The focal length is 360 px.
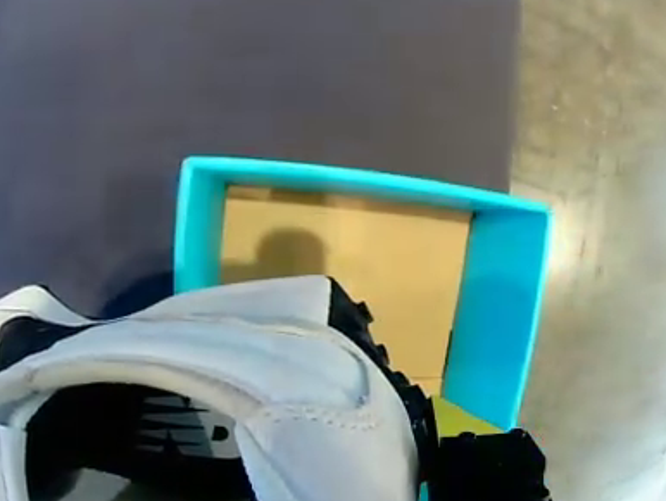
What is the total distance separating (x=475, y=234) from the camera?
1.288ft

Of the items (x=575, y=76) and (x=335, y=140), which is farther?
(x=575, y=76)

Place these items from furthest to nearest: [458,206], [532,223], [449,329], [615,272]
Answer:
[615,272]
[449,329]
[458,206]
[532,223]

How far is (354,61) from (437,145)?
0.458 ft

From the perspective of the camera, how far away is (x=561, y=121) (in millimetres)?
1243

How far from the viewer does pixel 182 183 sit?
240 millimetres

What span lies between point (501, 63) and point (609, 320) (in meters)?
1.640

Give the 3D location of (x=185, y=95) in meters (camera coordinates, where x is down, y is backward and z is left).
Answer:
(-0.171, -0.361, 0.173)

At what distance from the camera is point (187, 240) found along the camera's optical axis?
0.251 meters

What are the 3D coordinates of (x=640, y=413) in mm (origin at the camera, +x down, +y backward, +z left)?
(1077, -1543, -1944)

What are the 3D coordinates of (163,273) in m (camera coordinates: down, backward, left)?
(0.024, -0.380, 0.194)

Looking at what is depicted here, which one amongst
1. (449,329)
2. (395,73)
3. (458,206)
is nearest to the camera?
(458,206)

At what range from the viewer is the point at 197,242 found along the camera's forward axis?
0.281 meters

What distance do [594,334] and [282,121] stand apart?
1.744 m

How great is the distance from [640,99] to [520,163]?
0.994m

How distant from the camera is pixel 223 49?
0.360 metres

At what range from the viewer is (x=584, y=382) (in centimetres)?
141.9

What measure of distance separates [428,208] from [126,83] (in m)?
0.393

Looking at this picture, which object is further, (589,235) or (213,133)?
(589,235)

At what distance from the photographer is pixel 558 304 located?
1.341 meters

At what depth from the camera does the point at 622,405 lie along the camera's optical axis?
58.91 inches

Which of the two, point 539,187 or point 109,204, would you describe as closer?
point 109,204

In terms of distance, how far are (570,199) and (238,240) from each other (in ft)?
4.721
